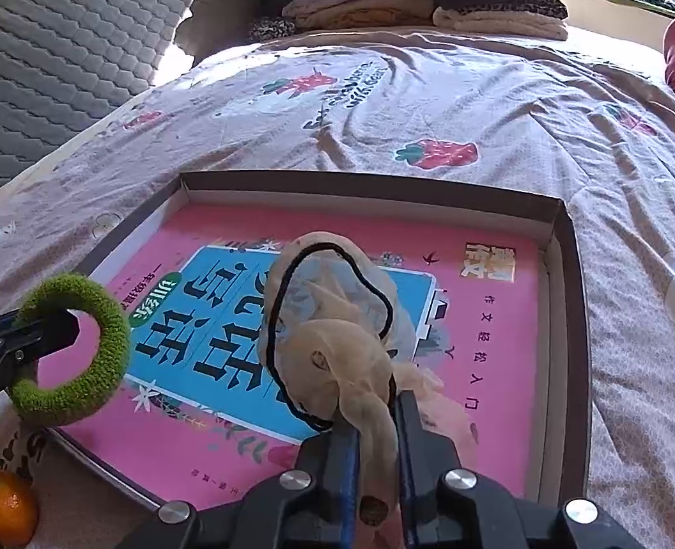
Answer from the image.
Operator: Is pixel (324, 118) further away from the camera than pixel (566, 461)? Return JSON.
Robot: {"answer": true}
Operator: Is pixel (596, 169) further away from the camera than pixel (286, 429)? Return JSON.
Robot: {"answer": true}
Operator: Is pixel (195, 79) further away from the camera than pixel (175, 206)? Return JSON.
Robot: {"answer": true}
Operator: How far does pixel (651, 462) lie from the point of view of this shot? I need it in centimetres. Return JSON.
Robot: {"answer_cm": 11.1}
